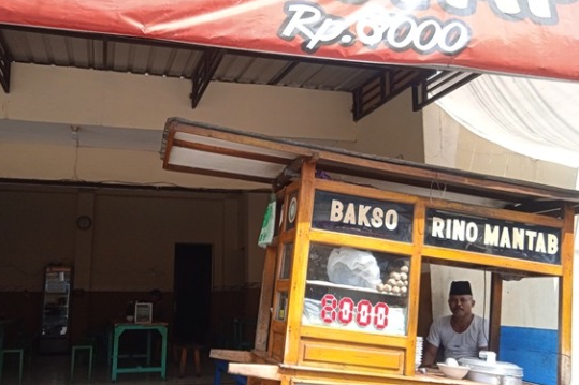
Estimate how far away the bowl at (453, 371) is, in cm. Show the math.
Endpoints: (437, 366), (468, 371)
Physical span ≈ 16.1 cm
Apparent span = √((468 - 437)² + (371 - 366)²) = 31 px
Focal length ≈ 530 px
Distance from the camera = focal length × physical span / apparent span = 530 × 16.1 / 31 = 275.3 cm
